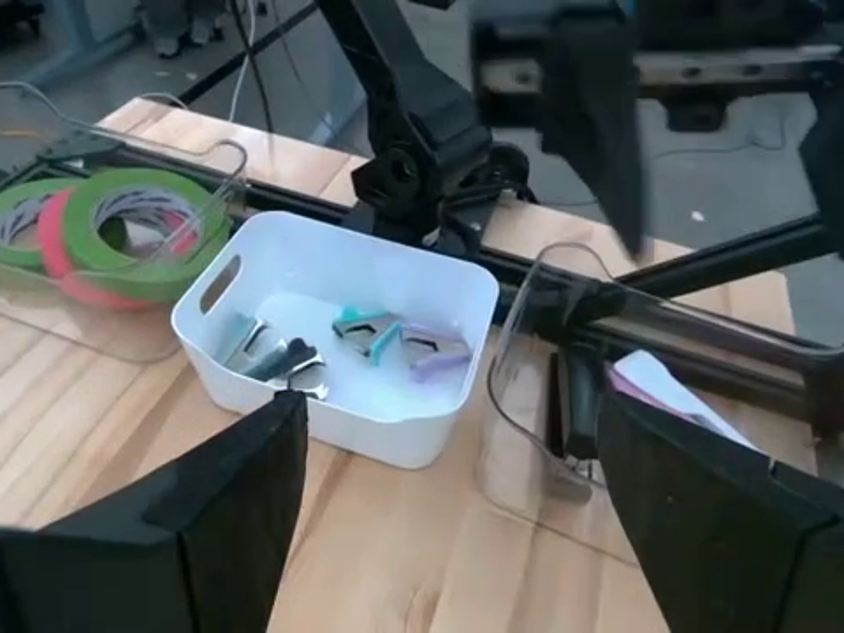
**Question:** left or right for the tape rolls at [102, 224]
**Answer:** left

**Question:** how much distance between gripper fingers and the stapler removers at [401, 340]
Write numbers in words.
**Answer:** thirty-four centimetres

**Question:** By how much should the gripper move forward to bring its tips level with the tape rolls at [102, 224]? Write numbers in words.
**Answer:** thirty-four centimetres

